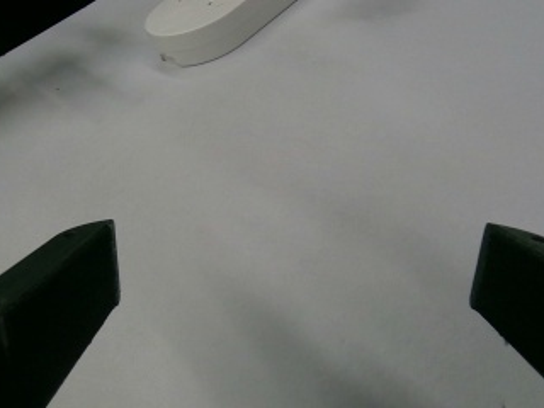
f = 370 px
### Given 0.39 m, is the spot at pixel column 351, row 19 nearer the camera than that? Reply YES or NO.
YES

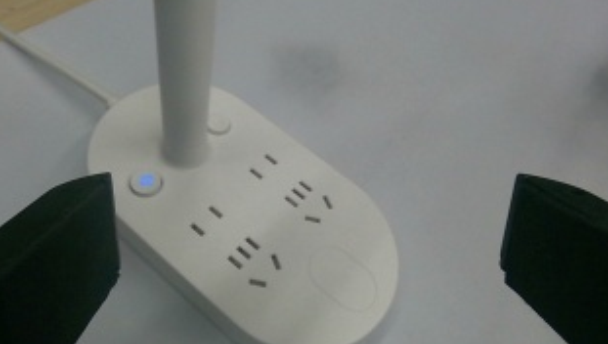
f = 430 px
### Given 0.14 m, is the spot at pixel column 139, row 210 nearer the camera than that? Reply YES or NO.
NO

